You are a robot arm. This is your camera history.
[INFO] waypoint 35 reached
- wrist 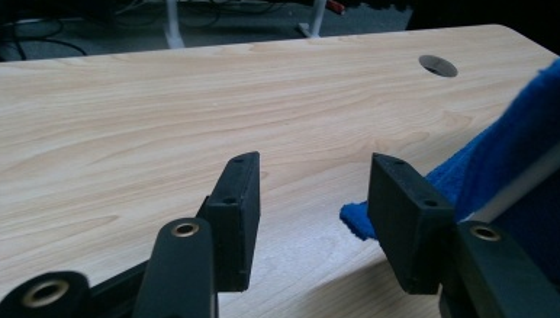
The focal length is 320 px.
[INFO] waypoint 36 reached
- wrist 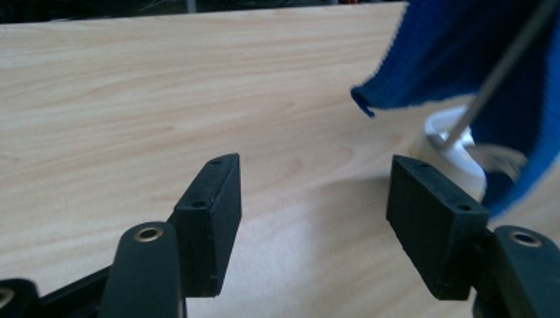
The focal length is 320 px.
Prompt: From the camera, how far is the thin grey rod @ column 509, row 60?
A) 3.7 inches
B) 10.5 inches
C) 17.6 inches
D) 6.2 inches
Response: D

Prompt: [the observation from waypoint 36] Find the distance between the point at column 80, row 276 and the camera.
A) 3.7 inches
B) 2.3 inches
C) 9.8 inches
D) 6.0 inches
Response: D

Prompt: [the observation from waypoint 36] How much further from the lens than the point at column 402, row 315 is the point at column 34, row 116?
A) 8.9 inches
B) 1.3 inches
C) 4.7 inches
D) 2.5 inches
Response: D

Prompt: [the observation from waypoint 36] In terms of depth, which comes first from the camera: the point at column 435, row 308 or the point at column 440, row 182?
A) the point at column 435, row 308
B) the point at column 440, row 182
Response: B

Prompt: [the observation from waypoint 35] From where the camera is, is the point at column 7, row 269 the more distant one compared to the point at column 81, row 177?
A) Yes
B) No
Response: B

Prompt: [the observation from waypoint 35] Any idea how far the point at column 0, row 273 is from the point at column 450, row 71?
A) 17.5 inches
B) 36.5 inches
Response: A

